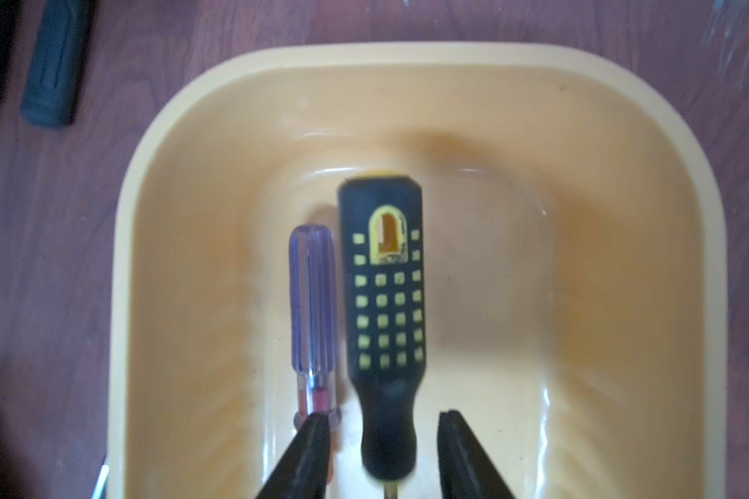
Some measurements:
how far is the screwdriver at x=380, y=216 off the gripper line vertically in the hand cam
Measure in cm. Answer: 5.5 cm up.
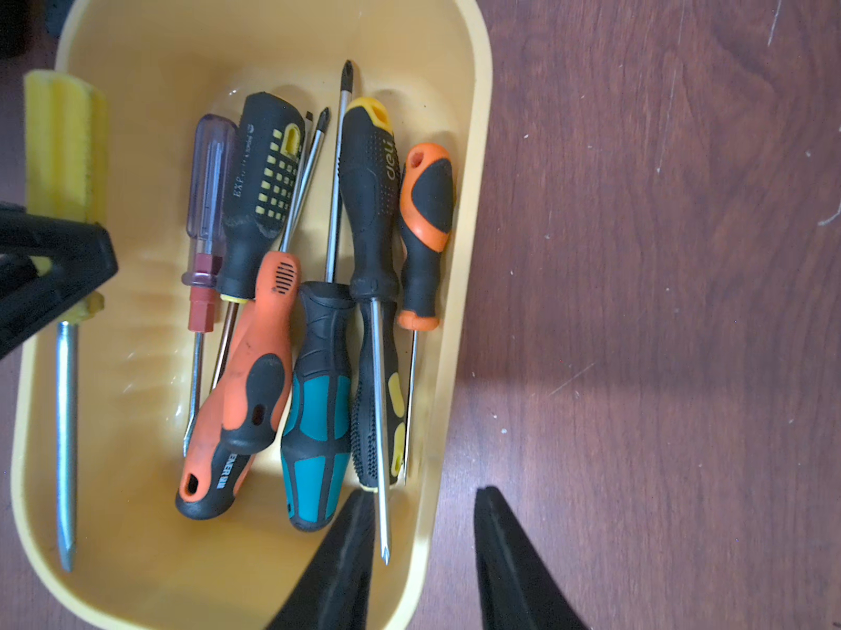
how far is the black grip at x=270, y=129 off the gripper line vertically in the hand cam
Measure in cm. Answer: 8.4 cm up.
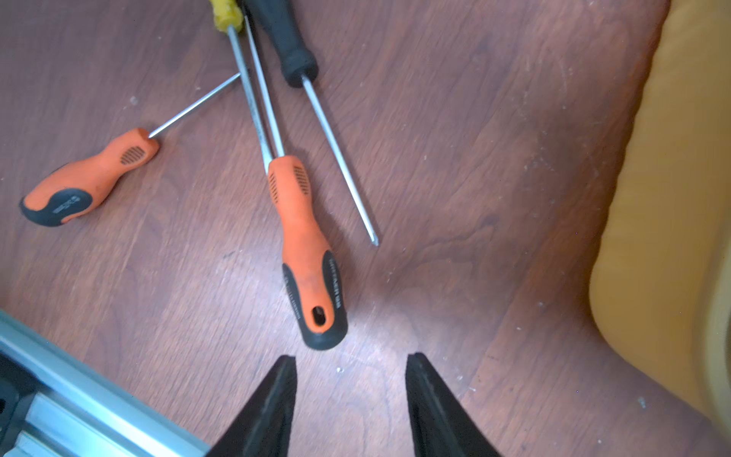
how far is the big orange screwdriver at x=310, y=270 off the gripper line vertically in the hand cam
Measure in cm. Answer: 0.9 cm up.
